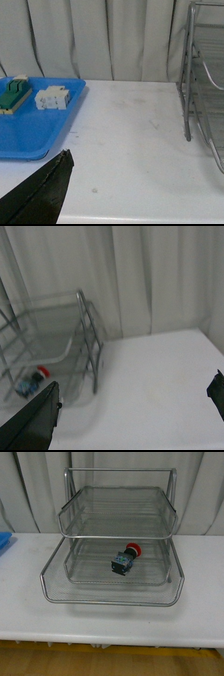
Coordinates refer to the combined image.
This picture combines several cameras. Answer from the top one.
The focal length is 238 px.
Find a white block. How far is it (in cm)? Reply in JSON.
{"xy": [51, 98], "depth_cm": 60.5}
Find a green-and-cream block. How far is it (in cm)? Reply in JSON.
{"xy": [12, 96], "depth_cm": 61.6}
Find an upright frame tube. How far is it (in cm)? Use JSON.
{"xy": [188, 63], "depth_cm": 50.8}
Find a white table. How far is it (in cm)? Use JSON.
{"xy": [131, 129], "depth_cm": 54.3}
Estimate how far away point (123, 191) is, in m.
0.40
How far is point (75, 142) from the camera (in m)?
0.50
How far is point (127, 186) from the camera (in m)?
0.41
